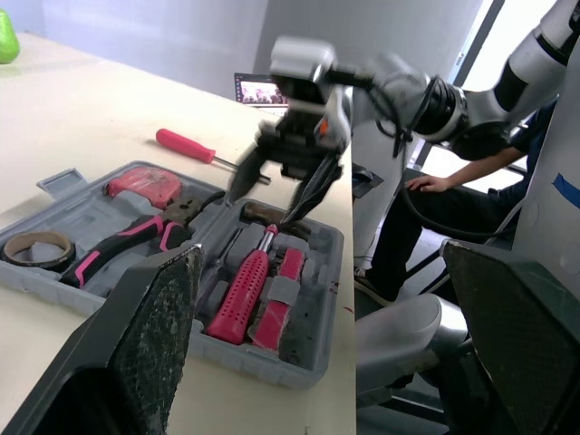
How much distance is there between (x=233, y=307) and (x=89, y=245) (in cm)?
11.9

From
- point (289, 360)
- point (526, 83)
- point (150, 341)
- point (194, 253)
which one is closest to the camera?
point (150, 341)

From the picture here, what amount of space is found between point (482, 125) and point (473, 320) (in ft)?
1.173

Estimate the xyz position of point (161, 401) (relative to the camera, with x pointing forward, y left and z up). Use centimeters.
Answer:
(7.2, 2.6, -3.7)

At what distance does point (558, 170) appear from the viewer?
0.258 meters

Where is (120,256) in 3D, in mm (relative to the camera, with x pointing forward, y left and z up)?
(267, 128, -30)

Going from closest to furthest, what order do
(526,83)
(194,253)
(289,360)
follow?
1. (194,253)
2. (289,360)
3. (526,83)

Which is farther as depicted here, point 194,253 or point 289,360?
point 289,360

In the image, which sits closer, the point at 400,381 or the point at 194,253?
the point at 194,253

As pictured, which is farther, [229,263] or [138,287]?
[229,263]

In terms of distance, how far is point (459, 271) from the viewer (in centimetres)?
9.6

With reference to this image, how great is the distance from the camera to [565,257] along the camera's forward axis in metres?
0.245

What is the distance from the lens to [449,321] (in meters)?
0.398

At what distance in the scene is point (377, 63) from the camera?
1.192 feet

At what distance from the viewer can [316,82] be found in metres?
0.252

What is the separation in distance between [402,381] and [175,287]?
1.494 ft

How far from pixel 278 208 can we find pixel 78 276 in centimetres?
20.0

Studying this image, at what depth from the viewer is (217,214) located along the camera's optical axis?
13.00 inches

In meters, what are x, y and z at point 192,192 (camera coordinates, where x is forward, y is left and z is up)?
(0.371, 0.102, 0.026)

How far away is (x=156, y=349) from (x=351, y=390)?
0.200 m

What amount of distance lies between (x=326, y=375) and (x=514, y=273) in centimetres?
19.7

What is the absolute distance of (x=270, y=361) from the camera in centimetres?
21.3

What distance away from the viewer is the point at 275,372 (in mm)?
214
